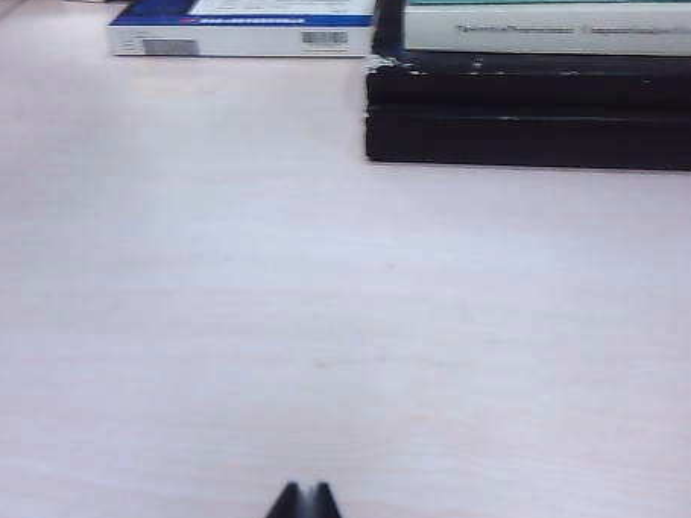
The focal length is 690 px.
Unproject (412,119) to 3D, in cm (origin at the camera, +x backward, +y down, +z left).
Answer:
(-35.1, -7.2, -3.4)

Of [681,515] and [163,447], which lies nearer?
[681,515]

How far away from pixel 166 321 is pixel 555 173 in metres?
0.204

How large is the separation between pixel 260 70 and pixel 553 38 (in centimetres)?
20.3

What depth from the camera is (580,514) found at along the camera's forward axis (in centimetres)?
21.5

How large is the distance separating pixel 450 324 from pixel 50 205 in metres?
0.214

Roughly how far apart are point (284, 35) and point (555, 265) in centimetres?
26.3

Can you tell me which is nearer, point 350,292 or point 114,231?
point 350,292

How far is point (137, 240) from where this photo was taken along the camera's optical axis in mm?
330

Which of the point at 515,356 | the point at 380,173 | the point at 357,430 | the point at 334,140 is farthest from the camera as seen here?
the point at 334,140

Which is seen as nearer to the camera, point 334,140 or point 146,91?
point 334,140

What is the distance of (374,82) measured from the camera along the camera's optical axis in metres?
0.350

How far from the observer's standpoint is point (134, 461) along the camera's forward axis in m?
0.240

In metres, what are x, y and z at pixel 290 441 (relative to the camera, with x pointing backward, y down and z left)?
(-0.241, 0.062, 0.019)

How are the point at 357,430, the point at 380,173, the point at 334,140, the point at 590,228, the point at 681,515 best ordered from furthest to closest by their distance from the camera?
the point at 334,140 → the point at 380,173 → the point at 590,228 → the point at 357,430 → the point at 681,515

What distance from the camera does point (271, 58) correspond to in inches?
18.79

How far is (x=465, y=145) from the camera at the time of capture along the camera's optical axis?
35.5cm

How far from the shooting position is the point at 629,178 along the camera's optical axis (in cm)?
34.4

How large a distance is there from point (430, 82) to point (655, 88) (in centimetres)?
11.0

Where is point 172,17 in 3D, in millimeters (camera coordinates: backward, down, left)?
(-485, -170, 122)

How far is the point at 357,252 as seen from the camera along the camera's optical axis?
1.028 feet

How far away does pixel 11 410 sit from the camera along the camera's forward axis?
0.850 ft

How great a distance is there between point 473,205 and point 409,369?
107 mm
